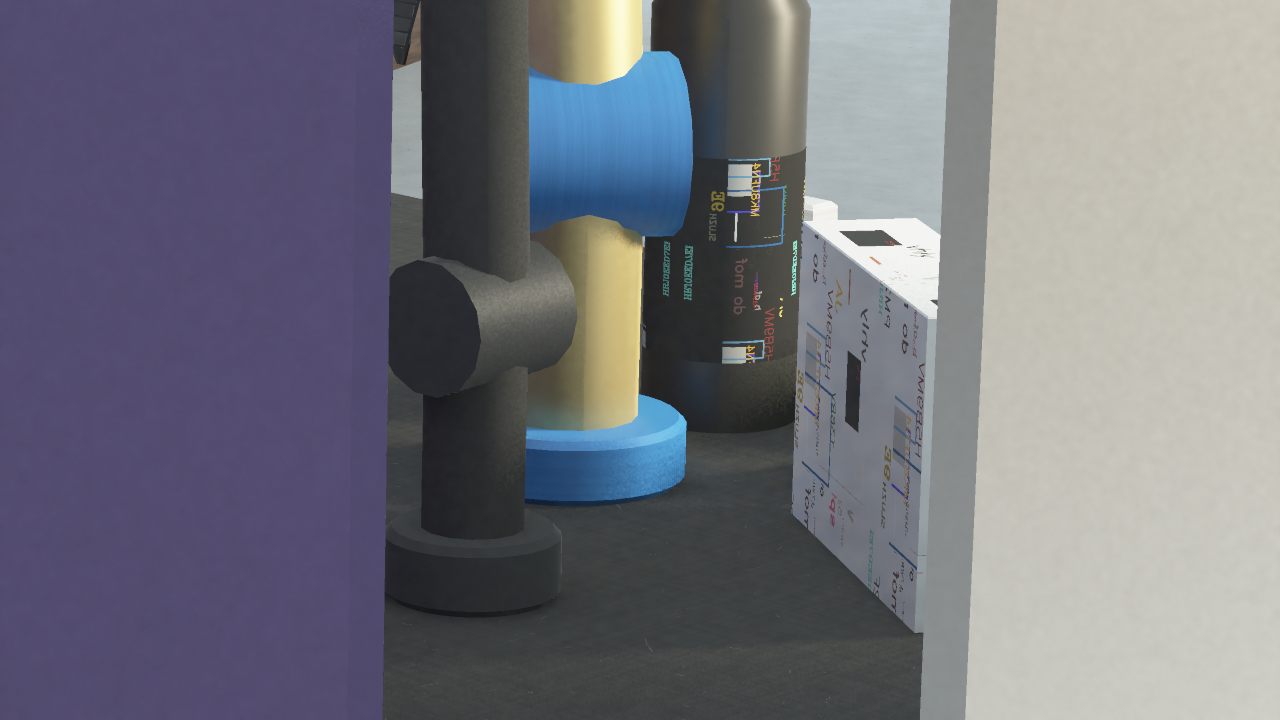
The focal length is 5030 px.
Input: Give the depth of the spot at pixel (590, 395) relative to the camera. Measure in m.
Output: 2.64 m
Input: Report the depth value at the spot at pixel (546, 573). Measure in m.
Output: 2.44 m
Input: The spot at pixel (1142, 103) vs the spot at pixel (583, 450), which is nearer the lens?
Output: the spot at pixel (1142, 103)
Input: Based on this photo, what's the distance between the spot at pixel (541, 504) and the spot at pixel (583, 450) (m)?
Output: 0.04 m
